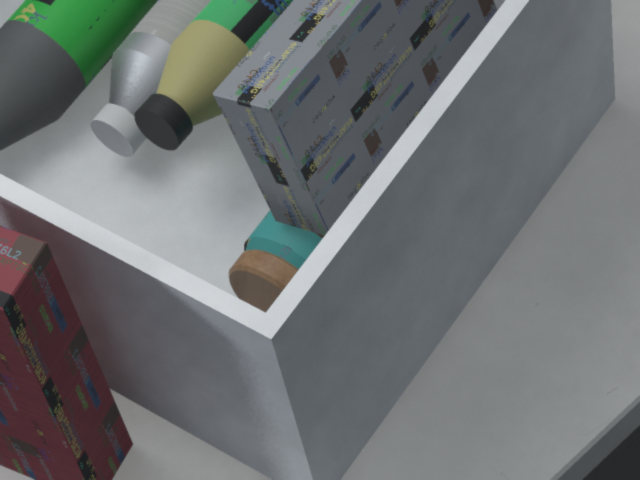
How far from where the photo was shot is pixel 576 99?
122.9cm

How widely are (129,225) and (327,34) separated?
211 mm

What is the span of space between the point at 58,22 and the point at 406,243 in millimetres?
291

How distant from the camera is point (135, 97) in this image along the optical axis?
1.265 metres

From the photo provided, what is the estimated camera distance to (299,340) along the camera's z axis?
105.1 cm

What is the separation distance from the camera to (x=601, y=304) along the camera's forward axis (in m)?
1.210

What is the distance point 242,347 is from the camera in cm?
105.3

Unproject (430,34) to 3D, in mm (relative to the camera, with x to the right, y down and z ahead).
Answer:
(58, -108, 1184)

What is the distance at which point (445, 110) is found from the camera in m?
1.082

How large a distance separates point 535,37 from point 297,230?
16.1 centimetres

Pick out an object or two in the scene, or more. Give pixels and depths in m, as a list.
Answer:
- bottle (203, 67): 1.213 m

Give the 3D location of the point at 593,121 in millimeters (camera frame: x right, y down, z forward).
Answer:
(154, -67, 1267)

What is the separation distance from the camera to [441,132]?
3.573 ft

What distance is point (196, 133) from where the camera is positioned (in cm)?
130.5

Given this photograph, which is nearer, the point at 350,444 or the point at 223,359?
the point at 223,359

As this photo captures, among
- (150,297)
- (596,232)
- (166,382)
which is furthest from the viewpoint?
(596,232)

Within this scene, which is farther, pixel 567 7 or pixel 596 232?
pixel 596 232

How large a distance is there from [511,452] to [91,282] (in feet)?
0.781
